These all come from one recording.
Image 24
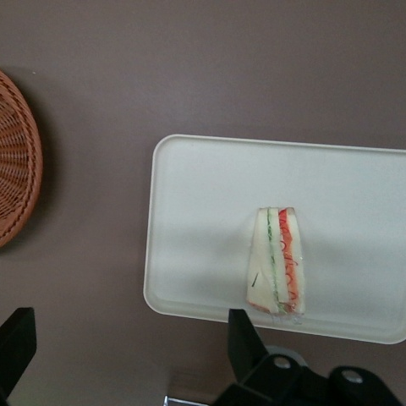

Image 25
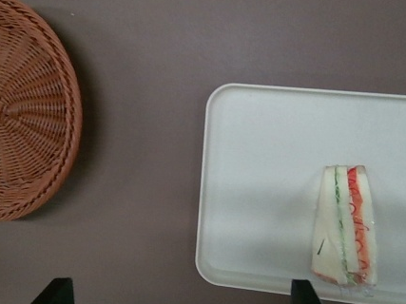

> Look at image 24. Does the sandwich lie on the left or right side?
right
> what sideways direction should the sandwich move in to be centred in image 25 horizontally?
left
